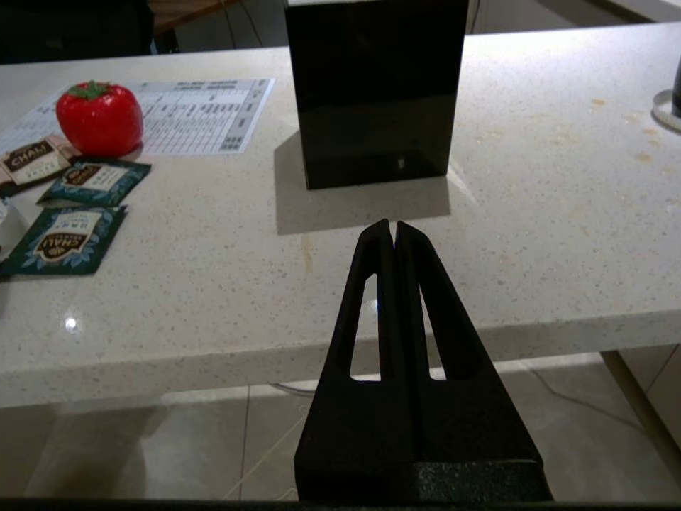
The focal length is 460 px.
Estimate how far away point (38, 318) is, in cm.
28.8
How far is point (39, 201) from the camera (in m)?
0.359
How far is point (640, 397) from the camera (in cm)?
118.8
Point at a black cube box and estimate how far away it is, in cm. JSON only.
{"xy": [376, 48], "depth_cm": 32.1}
